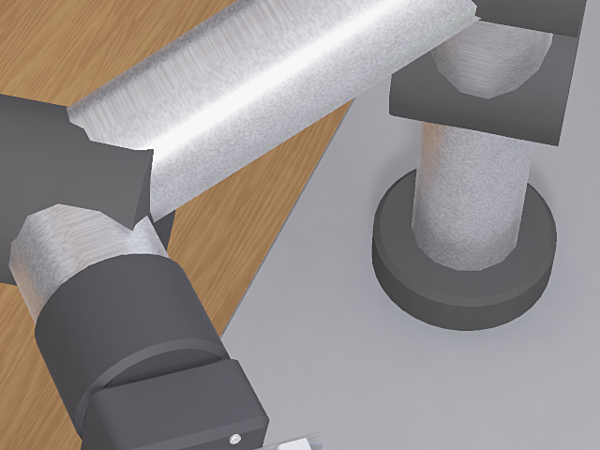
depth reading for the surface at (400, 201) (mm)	1203
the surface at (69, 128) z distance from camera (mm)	858
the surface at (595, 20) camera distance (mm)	1347
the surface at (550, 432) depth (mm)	1141
